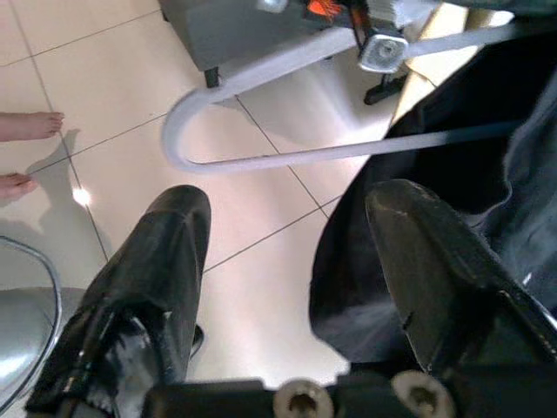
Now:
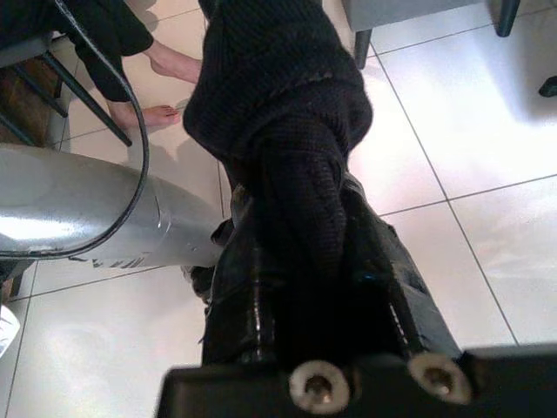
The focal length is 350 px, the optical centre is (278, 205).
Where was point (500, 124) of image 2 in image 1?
[345, 134]
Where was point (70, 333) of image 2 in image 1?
out of view
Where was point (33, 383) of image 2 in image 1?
out of view
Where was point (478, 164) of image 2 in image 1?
[336, 171]
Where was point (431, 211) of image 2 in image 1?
[310, 221]
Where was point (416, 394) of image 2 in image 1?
on the gripper
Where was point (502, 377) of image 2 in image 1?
on the gripper
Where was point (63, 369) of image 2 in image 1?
out of view
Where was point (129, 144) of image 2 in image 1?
out of view
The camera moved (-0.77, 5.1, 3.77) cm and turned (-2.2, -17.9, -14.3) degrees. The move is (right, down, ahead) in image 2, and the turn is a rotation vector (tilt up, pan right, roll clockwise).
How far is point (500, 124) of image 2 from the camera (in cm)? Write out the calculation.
In image 1: (345, 134)
Lens distortion: small
Corrected for the turn = (345, 134) rotated by (2.2, 17.9, 14.3) degrees = (490, 146)
Disparity in y = 146 − 124 = 22 px
Pixels from centre = 146 − 205 = -59 px
Depth = (focal length × move down − pixels from centre × move ahead) / disparity = (350 × 5.1 − (-59) × 3.77) / 22 = (1785 − (-222.43)) / 22 = 2007.43 / 22 = 91.2 cm
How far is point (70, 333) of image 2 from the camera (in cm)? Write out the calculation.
In image 1: out of view, so can't triangulate
Estimated depth ≈ 89.0 cm
